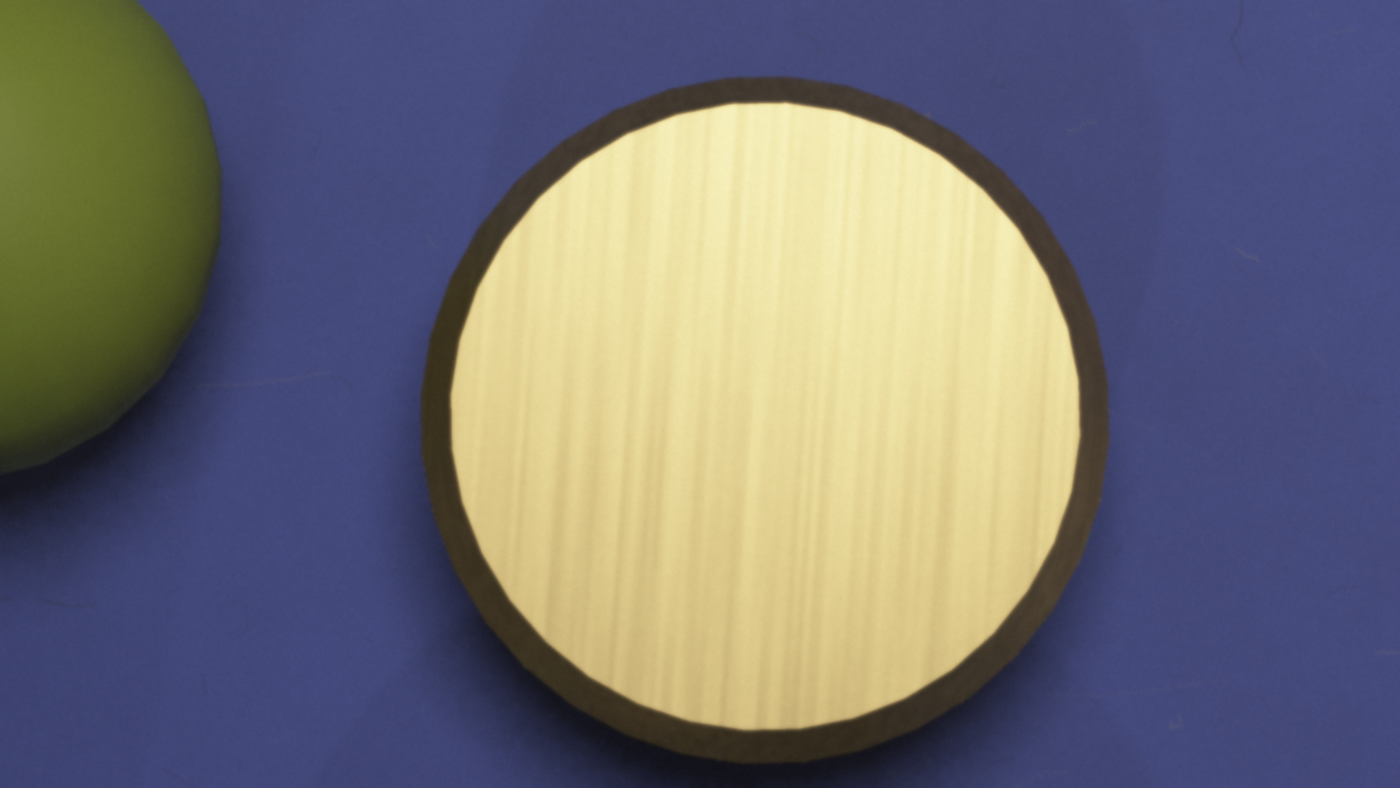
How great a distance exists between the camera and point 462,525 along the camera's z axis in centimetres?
60.3

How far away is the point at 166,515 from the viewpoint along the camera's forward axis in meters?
0.64

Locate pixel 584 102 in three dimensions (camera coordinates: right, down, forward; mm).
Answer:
(-15, -38, 641)

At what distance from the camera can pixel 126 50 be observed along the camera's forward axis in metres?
0.59

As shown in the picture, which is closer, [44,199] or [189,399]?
[44,199]

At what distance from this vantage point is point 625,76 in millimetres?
642

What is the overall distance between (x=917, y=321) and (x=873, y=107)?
27 millimetres

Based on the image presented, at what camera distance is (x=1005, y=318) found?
60.4 cm

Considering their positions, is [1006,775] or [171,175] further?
[1006,775]

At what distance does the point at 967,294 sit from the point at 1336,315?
0.06 metres

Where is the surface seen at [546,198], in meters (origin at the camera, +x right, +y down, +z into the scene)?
(-0.019, -0.024, 0.605)

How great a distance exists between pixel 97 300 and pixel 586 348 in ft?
0.20

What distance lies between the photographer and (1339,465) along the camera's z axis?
0.64 meters

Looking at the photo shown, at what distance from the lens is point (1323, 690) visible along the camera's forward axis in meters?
0.64

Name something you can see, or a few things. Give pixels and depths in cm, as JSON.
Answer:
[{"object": "can", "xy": [764, 420], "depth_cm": 60.3}]

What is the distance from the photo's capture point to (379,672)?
63.5 cm

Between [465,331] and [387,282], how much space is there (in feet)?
0.13
